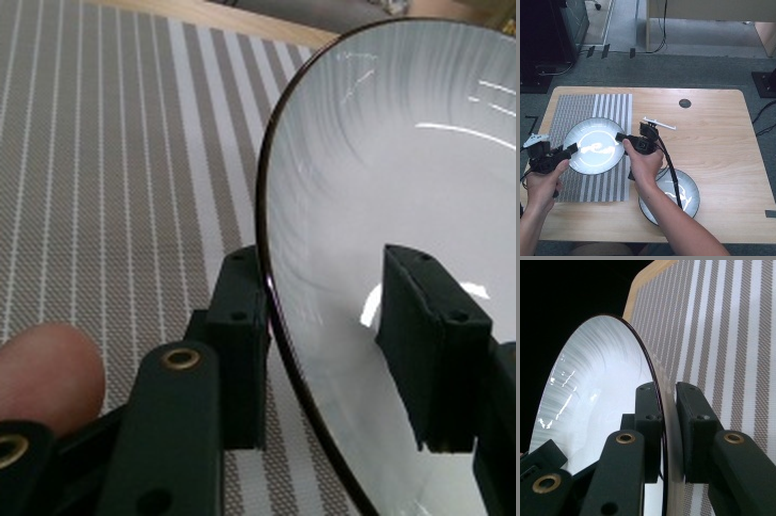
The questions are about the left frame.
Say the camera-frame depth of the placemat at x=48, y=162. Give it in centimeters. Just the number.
25.3
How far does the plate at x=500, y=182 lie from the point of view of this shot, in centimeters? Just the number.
17.2
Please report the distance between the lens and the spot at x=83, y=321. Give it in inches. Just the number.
8.3
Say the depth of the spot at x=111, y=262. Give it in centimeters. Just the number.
23.0
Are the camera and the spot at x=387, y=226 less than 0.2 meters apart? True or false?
True.
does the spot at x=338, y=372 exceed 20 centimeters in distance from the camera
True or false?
False.
